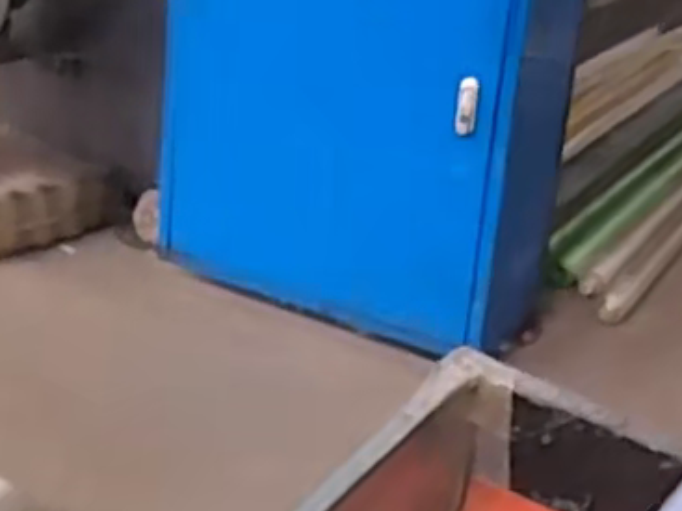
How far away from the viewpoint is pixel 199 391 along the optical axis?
1.90 m

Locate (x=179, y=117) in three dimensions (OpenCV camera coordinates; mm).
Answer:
(-291, -248, 2067)

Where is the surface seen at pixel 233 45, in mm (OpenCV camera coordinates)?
(-184, -358, 1945)

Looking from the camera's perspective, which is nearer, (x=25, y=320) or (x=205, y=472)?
(x=205, y=472)

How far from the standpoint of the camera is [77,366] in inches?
75.55

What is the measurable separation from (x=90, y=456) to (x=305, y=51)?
726 millimetres

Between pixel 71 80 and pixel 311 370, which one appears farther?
pixel 71 80

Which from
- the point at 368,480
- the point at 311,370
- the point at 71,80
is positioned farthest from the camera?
the point at 71,80

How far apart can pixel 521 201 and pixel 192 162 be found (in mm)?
616

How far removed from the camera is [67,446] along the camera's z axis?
1.77 meters

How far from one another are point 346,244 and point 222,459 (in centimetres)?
44.1

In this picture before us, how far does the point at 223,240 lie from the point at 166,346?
24.0 centimetres

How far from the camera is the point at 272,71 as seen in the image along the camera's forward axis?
194.1 centimetres

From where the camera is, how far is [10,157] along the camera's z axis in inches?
101.14

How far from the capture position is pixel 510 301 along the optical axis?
6.385 ft

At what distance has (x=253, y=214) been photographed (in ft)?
6.82

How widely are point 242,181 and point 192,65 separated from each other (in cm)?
22.4

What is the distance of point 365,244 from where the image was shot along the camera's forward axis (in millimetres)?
1975

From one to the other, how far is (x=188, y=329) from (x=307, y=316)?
21.7cm

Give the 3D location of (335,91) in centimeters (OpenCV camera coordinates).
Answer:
(-0.9, -27.4, 191.0)

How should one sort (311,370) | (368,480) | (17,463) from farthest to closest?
(311,370) → (17,463) → (368,480)

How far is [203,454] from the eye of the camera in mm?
1781

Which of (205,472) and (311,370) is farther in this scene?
(311,370)
